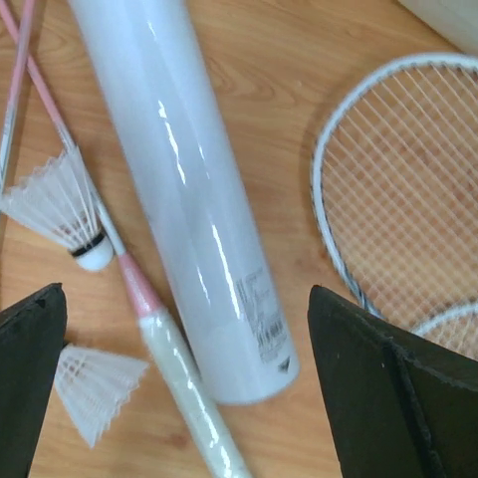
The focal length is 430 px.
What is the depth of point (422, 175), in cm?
32.3
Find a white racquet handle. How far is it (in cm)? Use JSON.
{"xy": [159, 331], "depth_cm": 29.5}
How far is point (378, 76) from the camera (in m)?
0.29
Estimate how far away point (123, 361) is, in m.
0.30
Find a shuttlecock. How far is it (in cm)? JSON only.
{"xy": [51, 204], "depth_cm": 25.5}
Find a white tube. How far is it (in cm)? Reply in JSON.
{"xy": [139, 39], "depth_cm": 22.8}
